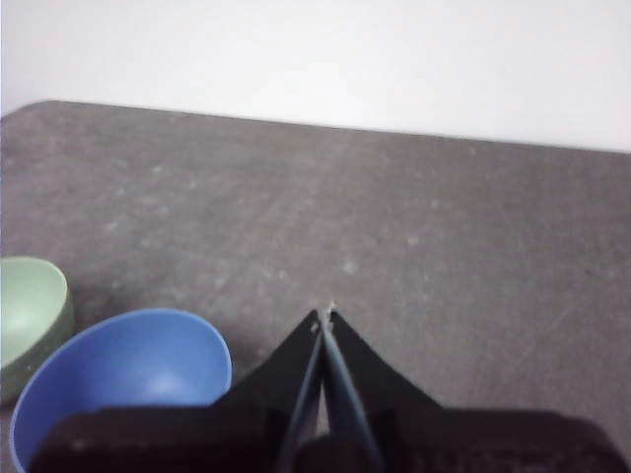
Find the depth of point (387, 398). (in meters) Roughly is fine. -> ~0.08 meters.
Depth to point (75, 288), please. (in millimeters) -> ~503 millimeters.
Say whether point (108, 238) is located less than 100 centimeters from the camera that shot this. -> Yep.
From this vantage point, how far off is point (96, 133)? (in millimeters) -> ~815 millimeters.
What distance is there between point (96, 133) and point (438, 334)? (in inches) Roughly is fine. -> ~28 inches.
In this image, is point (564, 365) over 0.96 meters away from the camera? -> Nope.
